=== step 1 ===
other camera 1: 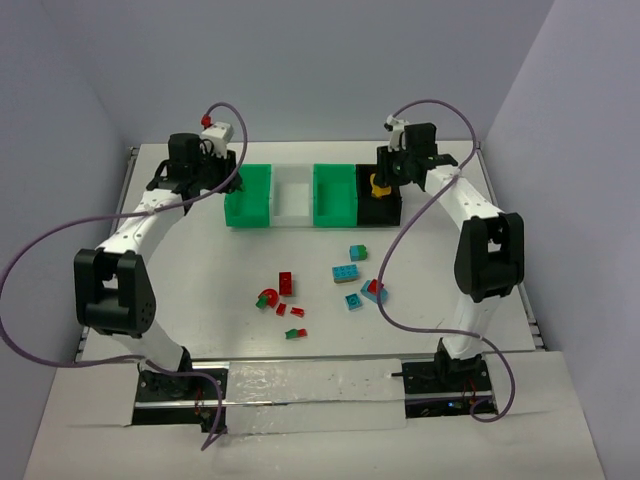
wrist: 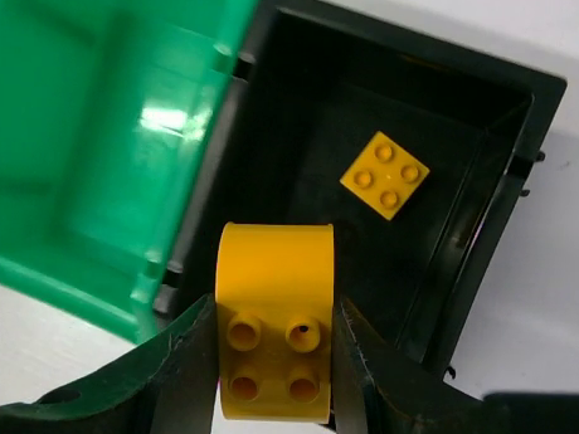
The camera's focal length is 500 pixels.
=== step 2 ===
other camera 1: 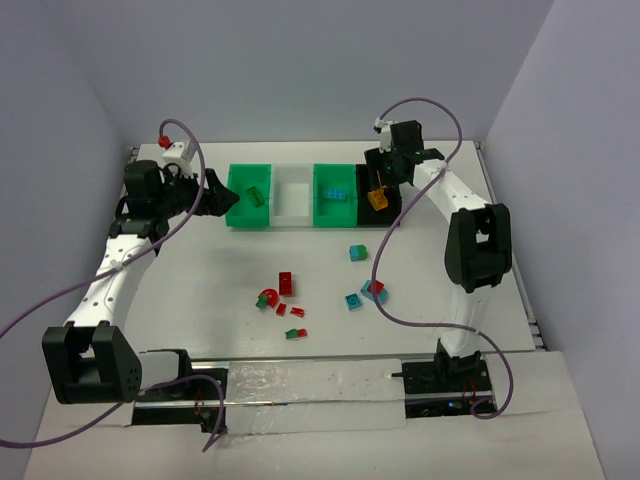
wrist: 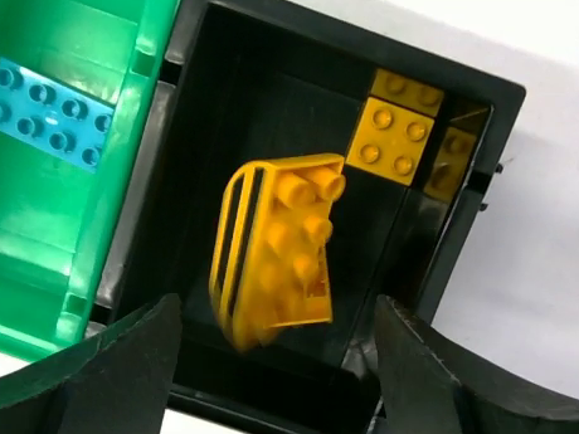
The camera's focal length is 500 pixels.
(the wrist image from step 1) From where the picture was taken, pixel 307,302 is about 12.9 centimetres away.
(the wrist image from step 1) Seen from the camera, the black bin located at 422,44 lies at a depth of 18.6 centimetres.
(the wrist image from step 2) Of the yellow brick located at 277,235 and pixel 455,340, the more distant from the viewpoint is pixel 455,340.
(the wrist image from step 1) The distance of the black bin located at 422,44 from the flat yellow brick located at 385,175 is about 7.2 centimetres.
